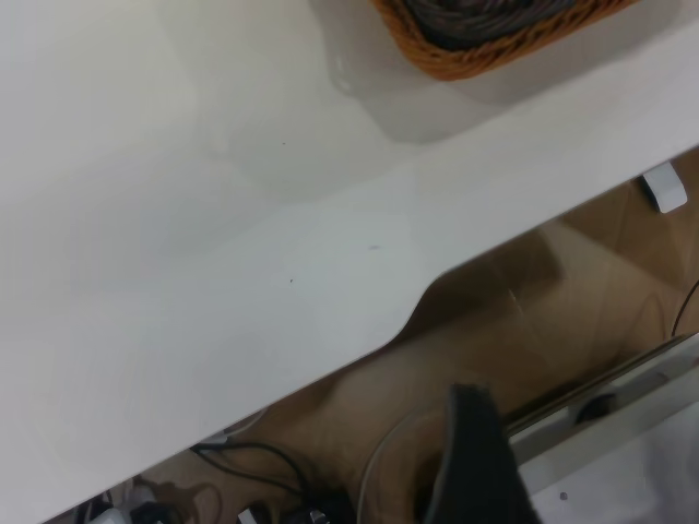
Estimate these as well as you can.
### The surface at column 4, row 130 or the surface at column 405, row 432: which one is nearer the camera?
surface at column 4, row 130

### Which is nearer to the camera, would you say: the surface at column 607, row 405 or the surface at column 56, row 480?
surface at column 56, row 480

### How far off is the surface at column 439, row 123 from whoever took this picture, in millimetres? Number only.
461

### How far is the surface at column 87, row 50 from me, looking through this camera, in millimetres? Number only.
463

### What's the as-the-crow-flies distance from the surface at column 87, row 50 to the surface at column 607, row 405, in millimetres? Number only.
668

